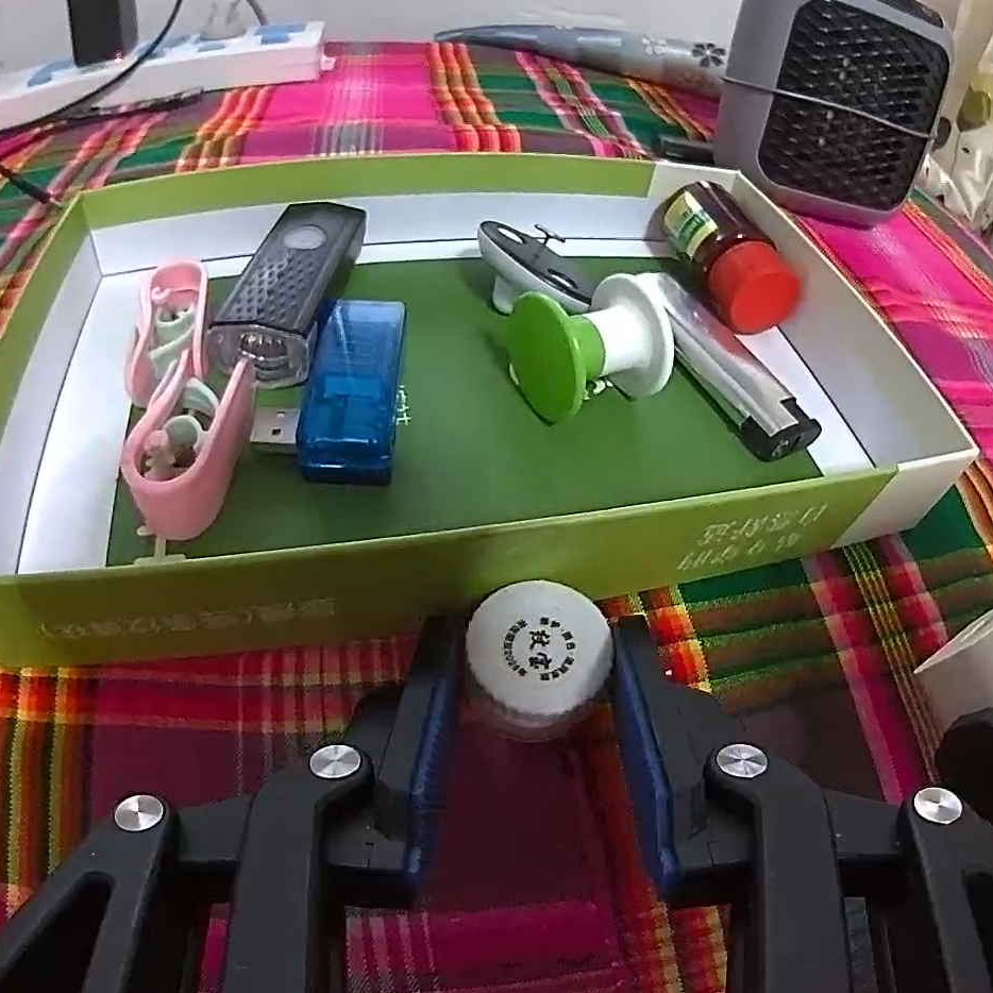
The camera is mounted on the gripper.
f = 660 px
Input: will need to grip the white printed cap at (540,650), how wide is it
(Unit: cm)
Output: 2.6 cm
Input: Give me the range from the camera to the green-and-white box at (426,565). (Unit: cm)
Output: 10.8 cm
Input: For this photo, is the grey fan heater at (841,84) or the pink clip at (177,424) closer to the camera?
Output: the pink clip
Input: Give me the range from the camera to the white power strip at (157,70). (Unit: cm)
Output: 29.5 cm
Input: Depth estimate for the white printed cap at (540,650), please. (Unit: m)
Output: 0.111 m
